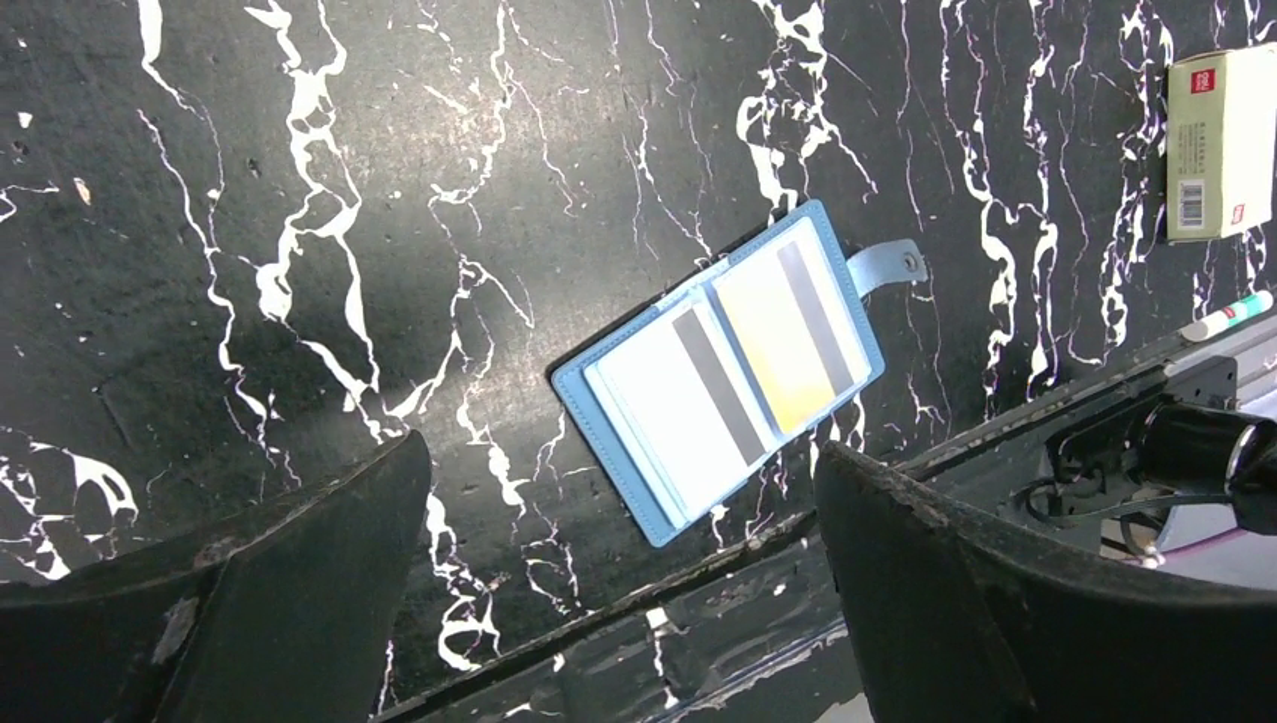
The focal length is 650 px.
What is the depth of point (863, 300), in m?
0.347
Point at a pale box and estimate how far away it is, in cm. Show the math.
Location: (1220, 143)
Edge pixels: (1221, 50), (1221, 238)
Apparent size = 238 - 50 = 188 px
Physical size ≈ 11.2 cm
Distance from the camera = focal length · physical size / apparent size = 650 · 11.2 / 188 = 38.7 cm
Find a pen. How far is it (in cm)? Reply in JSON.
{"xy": [1228, 317], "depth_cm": 48.9}
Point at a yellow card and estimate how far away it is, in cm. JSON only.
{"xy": [794, 335], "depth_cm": 31.8}
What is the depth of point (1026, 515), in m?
0.435
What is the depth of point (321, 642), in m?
0.099
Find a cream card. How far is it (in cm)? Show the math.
Location: (678, 404)
Edge pixels: (626, 445), (744, 378)
Apparent size = √((744 - 626)² + (445 - 378)²) = 136 px
Physical size ≈ 6.5 cm
Distance from the camera = focal length · physical size / apparent size = 650 · 6.5 / 136 = 31.1 cm
